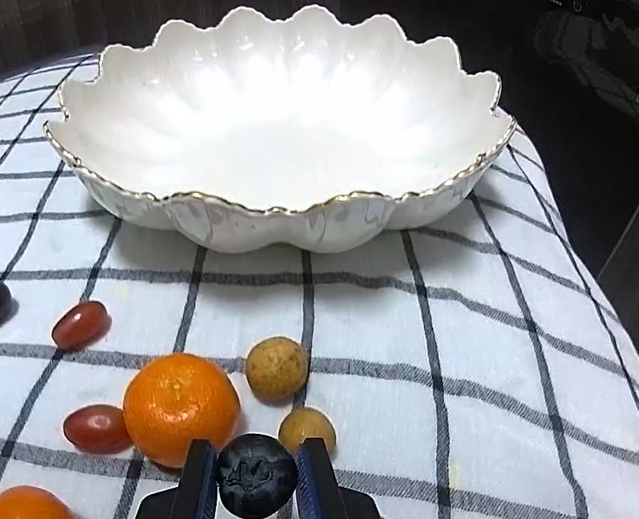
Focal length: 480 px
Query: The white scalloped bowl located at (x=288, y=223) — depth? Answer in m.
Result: Maybe 0.206m.
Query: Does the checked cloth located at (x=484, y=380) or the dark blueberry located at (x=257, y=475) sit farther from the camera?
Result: I'd go with the checked cloth.
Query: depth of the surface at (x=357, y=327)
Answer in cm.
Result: Estimated at 23.2cm.
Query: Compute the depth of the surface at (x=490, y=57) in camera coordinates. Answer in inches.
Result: That's 22.1in.
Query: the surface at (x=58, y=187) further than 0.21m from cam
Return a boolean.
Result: True
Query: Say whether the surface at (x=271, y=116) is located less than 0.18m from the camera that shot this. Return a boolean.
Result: False
